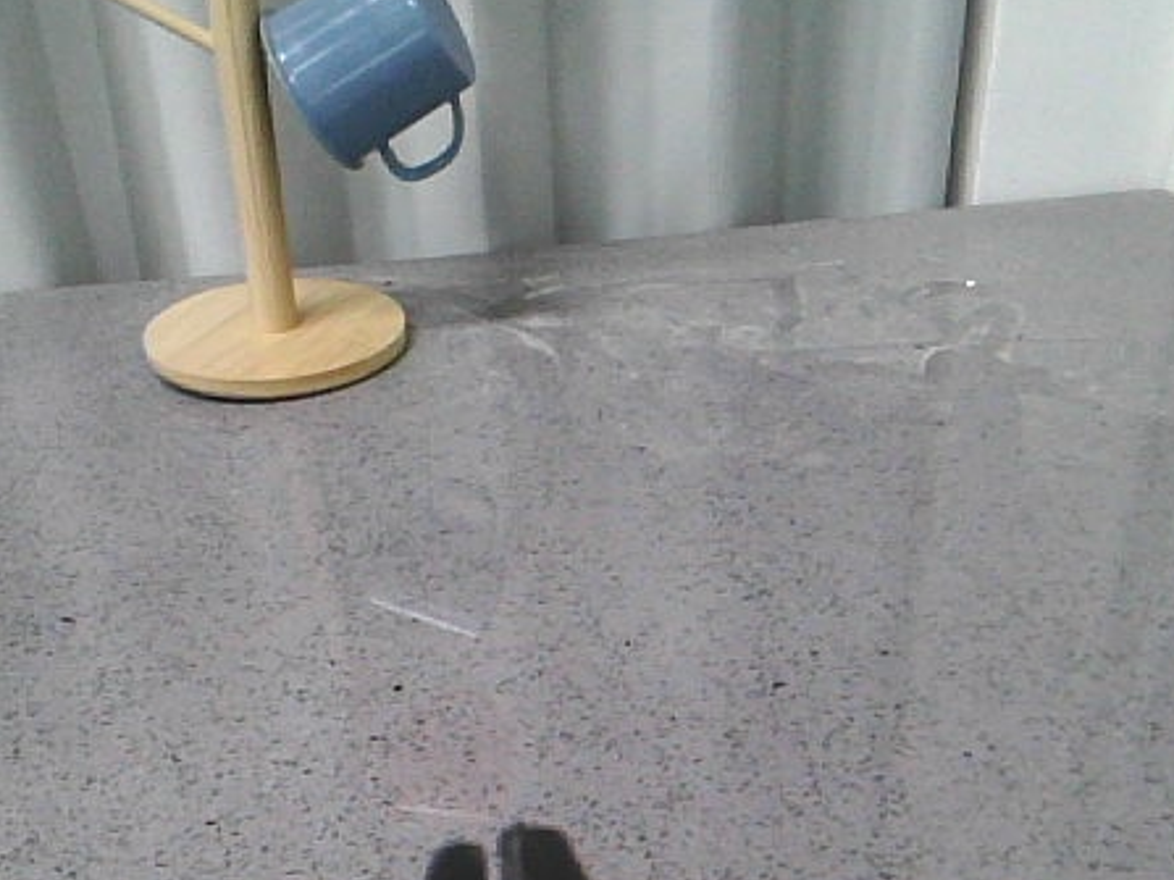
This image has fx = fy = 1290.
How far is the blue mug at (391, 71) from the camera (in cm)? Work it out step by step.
Real span ~ 7.9 cm
Edges: (306, 119), (462, 32)
Apparent span = sqrt((462 - 306)**2 + (119 - 32)**2) = 179 px
Distance from the camera = focal length * real span / apparent span = 1290 * 7.9 / 179 = 56.9 cm
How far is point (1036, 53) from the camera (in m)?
0.708
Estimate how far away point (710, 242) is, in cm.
72.9
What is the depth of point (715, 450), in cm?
51.2
